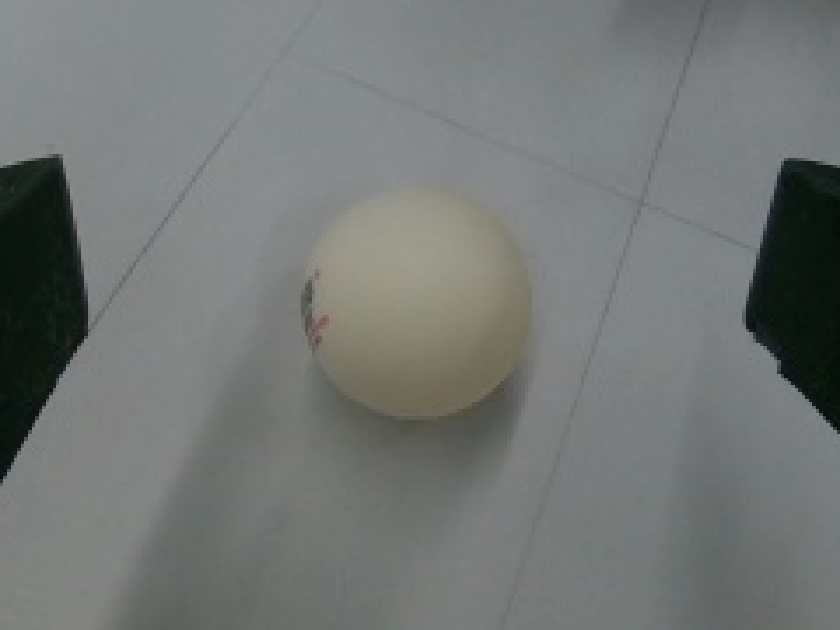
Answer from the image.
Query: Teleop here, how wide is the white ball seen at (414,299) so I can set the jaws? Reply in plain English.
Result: The white ball seen at (414,299) is roughly 3.7 cm across.
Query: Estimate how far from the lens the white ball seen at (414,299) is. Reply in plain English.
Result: The white ball seen at (414,299) has a depth from the camera of 11.8 cm.
